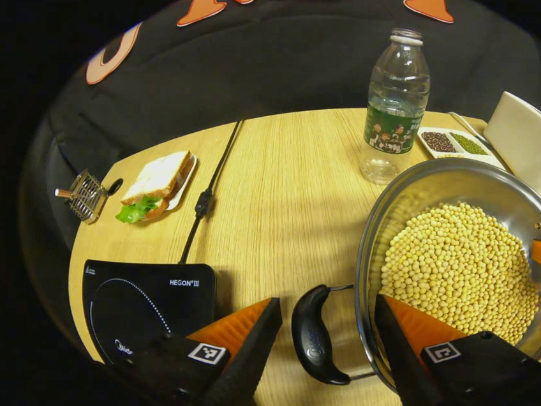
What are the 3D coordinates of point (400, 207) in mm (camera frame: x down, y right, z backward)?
(3, 112, -151)

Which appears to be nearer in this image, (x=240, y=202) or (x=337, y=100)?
(x=240, y=202)

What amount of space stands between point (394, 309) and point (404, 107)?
0.632 feet

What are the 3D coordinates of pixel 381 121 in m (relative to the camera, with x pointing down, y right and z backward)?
(-0.093, 0.102, -0.163)

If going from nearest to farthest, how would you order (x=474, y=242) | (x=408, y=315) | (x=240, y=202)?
(x=408, y=315), (x=474, y=242), (x=240, y=202)

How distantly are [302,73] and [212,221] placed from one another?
375 millimetres

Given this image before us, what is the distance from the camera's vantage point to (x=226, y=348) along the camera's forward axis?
0.07m

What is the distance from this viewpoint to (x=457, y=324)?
0.286 ft

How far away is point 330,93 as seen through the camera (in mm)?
386

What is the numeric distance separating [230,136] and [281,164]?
0.528 feet

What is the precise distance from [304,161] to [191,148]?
0.25 m

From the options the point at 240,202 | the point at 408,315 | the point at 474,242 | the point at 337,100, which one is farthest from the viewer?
the point at 337,100

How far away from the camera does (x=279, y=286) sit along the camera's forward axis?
18.3cm

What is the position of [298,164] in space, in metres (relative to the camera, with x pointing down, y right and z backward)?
(-0.064, 0.040, -0.290)

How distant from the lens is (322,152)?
298mm

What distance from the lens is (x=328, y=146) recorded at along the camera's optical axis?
30.6 centimetres

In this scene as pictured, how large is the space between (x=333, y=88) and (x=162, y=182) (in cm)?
39.7

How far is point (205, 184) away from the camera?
30.4 cm

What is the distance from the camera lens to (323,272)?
0.18m

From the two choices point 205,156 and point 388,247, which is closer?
point 388,247

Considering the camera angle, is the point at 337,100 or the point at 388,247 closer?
the point at 388,247

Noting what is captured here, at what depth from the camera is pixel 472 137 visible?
0.23 m

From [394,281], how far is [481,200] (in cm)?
14.8
